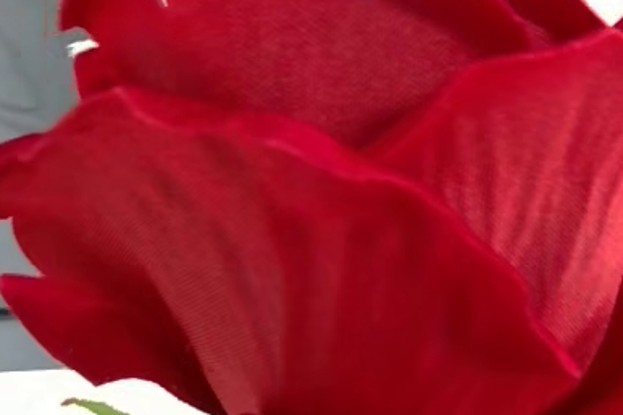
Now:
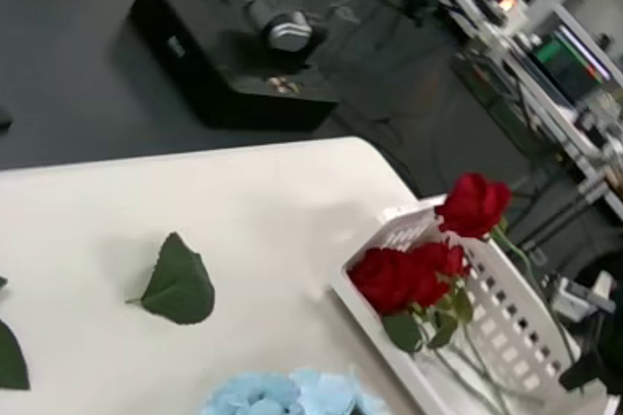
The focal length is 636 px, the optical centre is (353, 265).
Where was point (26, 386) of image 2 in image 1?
out of view
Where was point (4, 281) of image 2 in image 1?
out of view
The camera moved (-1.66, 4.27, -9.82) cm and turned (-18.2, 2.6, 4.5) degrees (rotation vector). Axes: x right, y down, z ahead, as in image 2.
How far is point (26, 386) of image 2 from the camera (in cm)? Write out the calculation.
Match in image 1: out of view, so can't triangulate
Estimated depth ≈ 45.0 cm
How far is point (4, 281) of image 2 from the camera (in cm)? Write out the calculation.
Match in image 1: out of view, so can't triangulate
Estimated depth ≈ 47.5 cm
